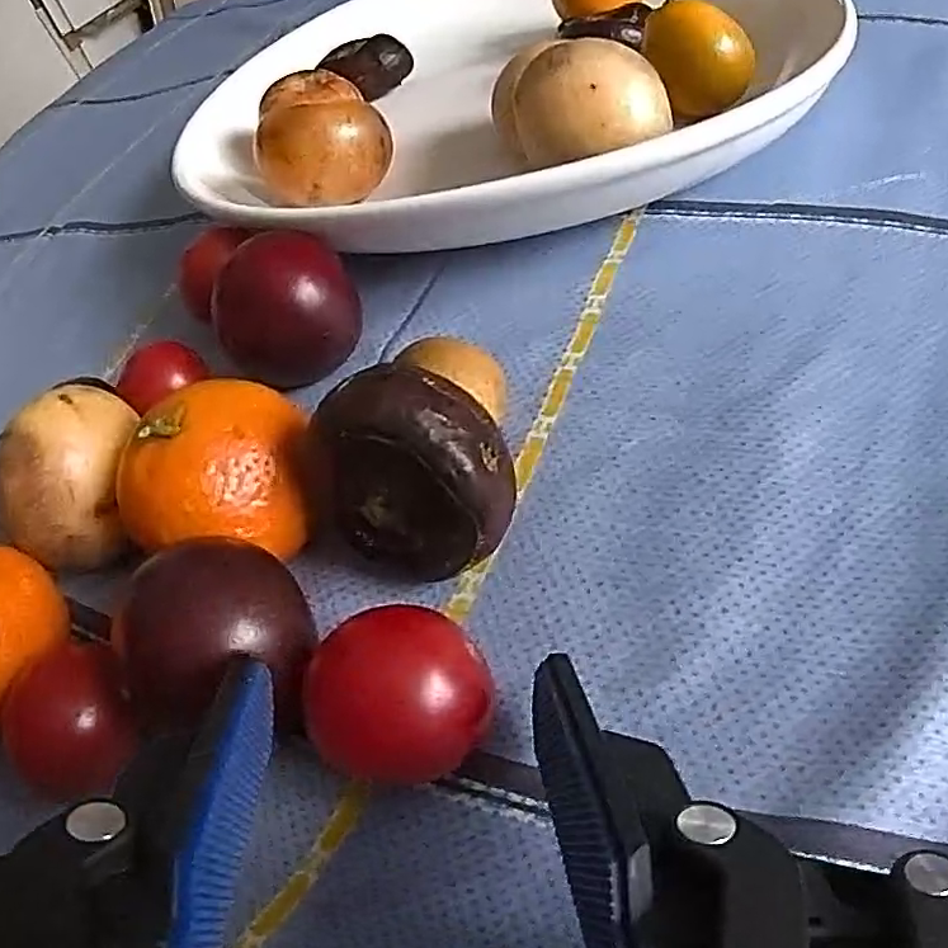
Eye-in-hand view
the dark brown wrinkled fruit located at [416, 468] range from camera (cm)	13.5
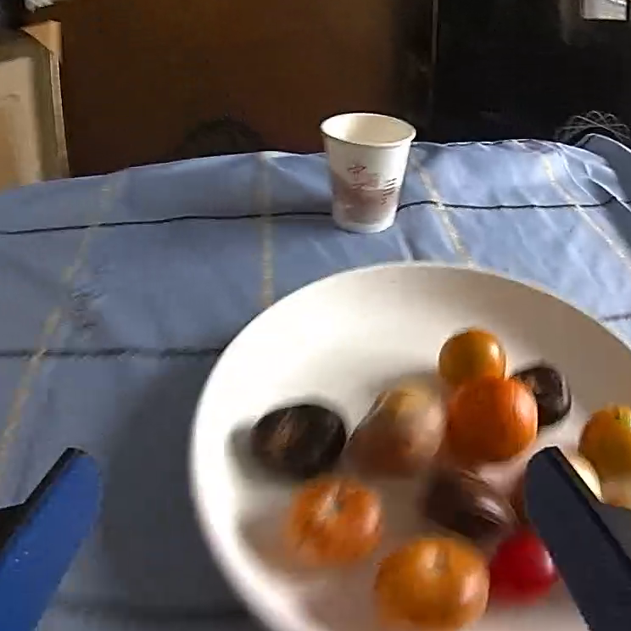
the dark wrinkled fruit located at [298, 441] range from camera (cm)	23.8
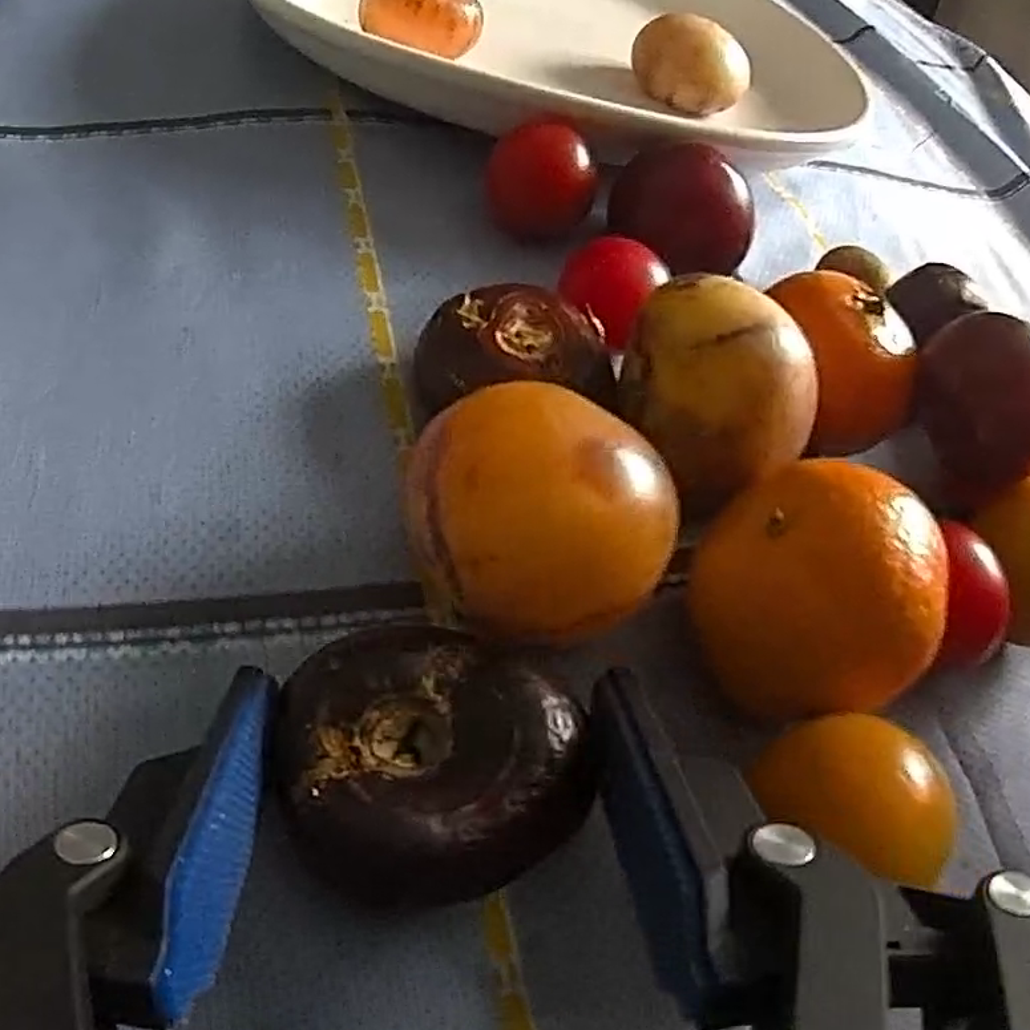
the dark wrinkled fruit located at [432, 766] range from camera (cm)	10.6
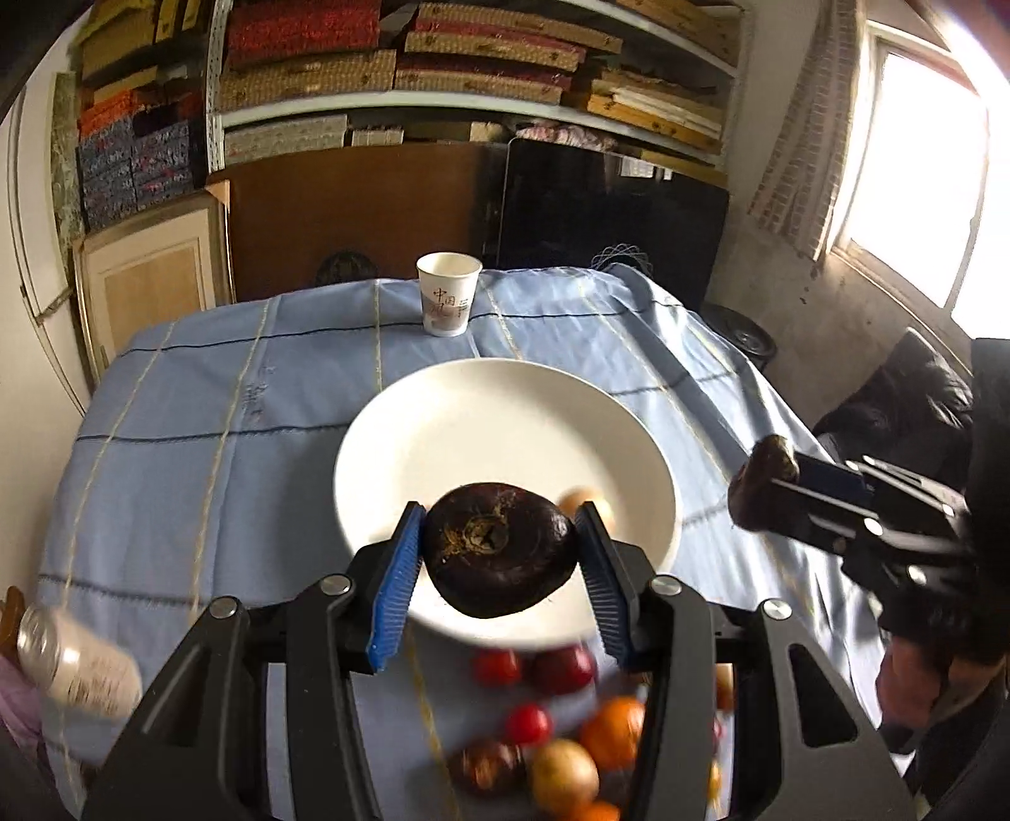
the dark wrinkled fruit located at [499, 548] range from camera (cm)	10.7
